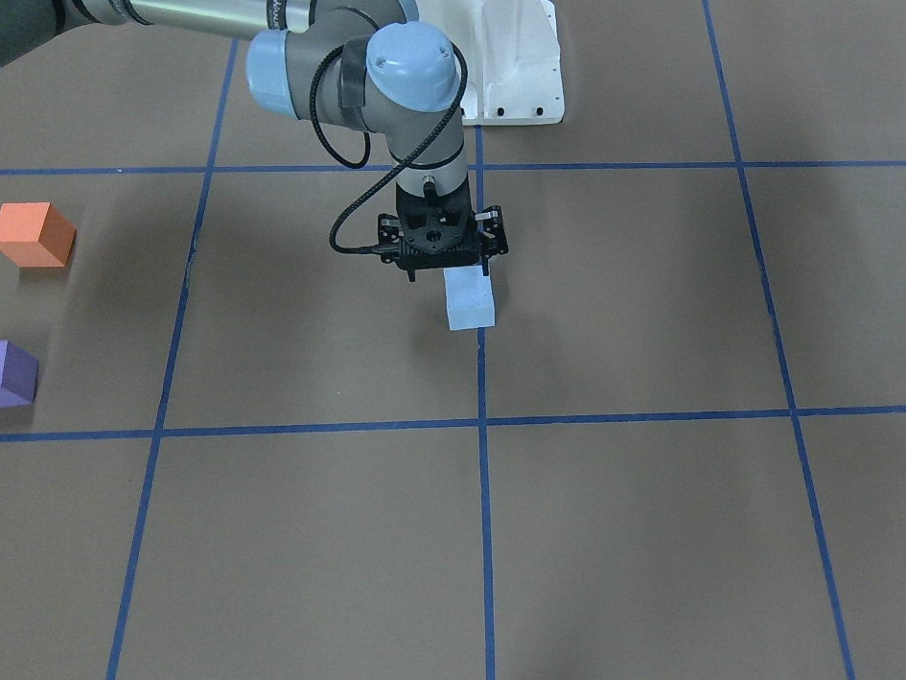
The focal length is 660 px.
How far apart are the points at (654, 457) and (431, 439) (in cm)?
27.8
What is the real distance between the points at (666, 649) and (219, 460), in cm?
56.6
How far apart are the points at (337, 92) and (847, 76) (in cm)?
91.3
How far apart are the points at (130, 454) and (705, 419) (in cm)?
70.9
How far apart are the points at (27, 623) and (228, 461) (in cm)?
25.8
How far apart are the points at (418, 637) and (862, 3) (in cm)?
126.6
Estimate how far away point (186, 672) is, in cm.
70.3
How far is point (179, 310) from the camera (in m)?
0.877
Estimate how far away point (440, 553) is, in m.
0.768
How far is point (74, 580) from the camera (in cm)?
73.3
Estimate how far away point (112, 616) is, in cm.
72.5
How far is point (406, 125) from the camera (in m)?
0.595
